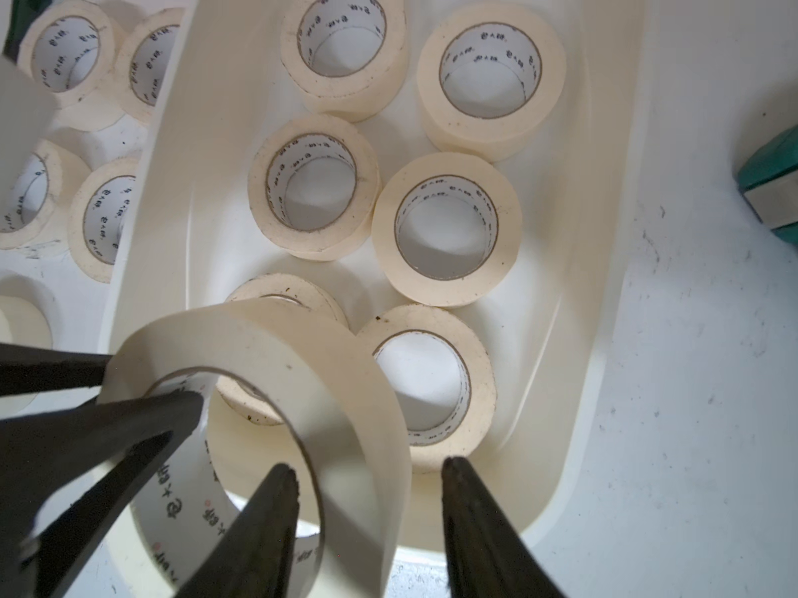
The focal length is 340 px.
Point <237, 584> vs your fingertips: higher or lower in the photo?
lower

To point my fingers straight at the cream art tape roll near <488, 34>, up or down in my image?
up

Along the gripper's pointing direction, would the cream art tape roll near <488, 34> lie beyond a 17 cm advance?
yes

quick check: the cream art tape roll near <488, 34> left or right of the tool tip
right

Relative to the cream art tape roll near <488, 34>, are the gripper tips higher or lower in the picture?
lower

